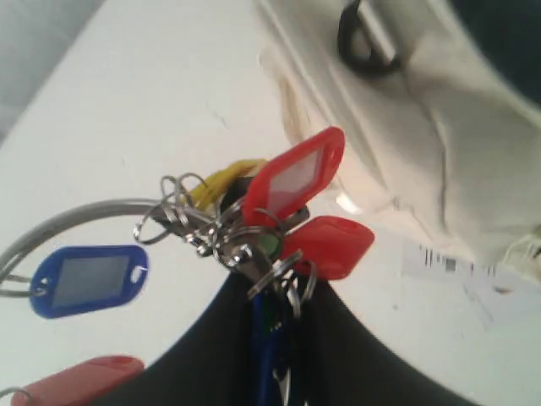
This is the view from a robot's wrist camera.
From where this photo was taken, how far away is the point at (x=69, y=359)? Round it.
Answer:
Approximately 56 cm.
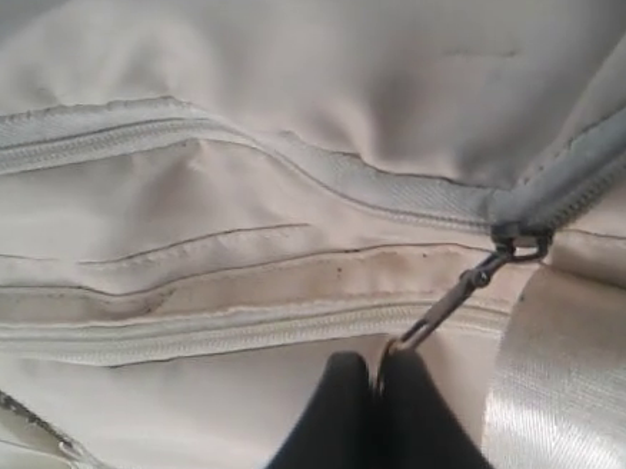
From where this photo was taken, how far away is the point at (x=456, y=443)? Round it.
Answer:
Approximately 9 cm.
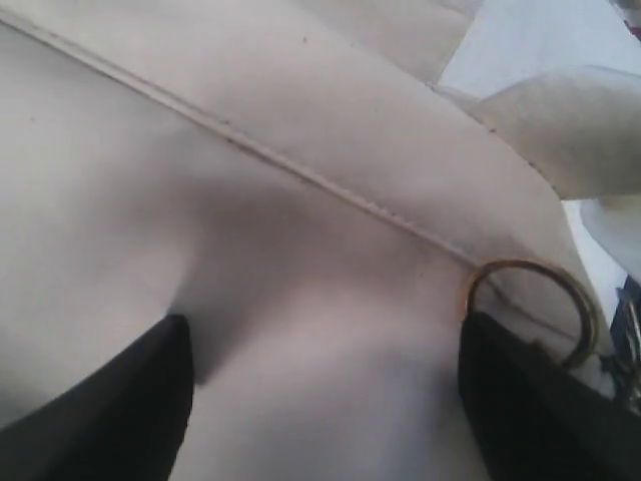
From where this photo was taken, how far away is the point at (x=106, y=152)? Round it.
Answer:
Approximately 11 cm.
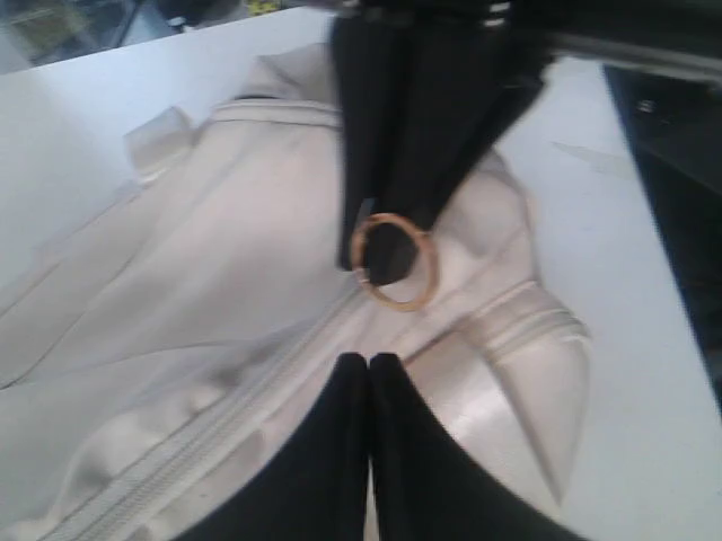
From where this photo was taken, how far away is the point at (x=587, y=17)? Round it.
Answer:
Approximately 13 cm.
